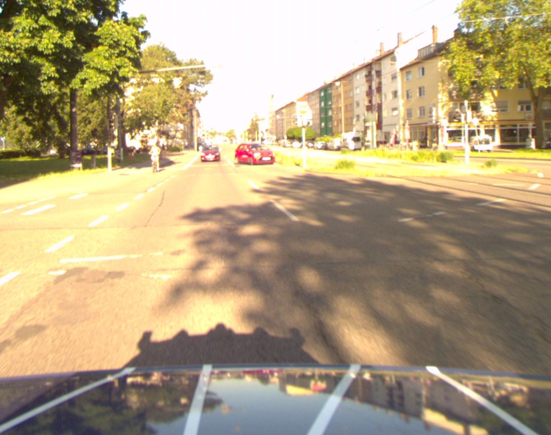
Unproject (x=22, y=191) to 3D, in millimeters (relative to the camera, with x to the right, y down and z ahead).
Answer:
(-8656, -804, 13829)

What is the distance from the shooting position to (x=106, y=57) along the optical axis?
1640cm

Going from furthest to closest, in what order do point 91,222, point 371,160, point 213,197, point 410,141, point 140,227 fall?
point 410,141 > point 371,160 > point 213,197 > point 91,222 > point 140,227

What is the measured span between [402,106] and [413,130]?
4825mm

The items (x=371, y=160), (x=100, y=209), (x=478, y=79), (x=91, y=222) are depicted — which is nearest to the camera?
(x=91, y=222)

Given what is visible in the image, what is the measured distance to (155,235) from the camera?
7817 mm

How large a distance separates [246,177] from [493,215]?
1171cm

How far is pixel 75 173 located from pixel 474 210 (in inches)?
670

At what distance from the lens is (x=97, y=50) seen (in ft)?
60.7

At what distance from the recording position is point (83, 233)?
782 centimetres

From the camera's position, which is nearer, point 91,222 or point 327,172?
point 91,222

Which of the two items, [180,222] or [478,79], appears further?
[478,79]

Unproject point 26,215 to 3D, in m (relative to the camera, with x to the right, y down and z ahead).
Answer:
(-6.04, 0.00, 9.90)

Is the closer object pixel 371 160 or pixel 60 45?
pixel 60 45

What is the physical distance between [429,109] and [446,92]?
356cm

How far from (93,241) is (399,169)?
55.2 feet

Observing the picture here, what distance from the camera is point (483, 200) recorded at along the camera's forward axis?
38.0 ft

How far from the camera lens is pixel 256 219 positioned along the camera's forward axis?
9184mm

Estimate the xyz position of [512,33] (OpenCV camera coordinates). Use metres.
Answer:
(24.46, -19.56, 48.07)

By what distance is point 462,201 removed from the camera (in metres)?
11.6

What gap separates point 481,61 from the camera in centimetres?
5807

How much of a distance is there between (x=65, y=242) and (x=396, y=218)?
20.4 ft

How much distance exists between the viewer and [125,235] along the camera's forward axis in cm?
777
